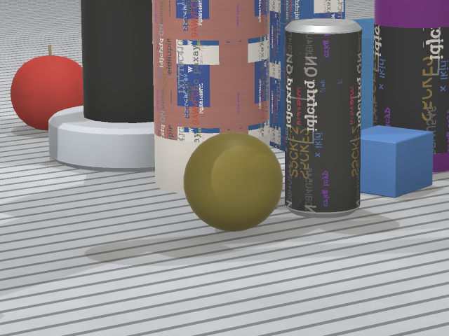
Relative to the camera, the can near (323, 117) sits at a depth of 42.4 inches.
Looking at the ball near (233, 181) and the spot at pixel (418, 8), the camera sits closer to the ball near (233, 181).
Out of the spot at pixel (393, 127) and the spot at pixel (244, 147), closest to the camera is the spot at pixel (244, 147).
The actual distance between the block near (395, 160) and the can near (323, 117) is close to 3.8 inches.
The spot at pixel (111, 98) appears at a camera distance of 49.9 inches.
